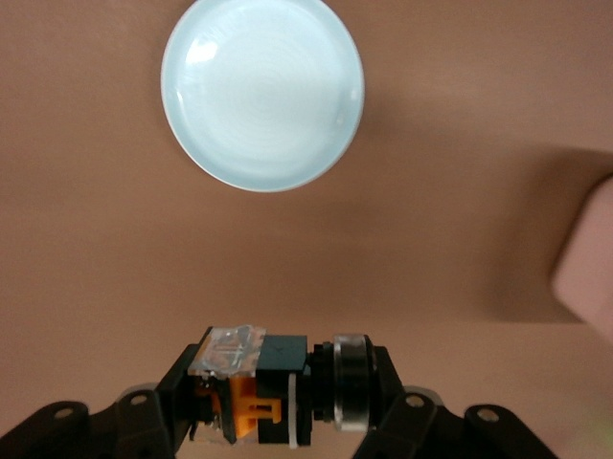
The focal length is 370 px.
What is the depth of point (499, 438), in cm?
9.4
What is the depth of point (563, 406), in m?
0.660
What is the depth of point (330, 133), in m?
0.378
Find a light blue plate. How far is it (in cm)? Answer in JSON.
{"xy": [262, 76], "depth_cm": 34.9}
